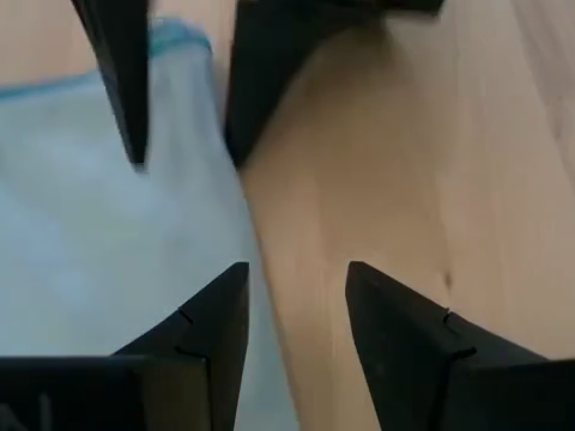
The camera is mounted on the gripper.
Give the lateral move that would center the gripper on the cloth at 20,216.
130 mm left.

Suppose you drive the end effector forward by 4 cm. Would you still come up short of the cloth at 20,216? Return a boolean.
True

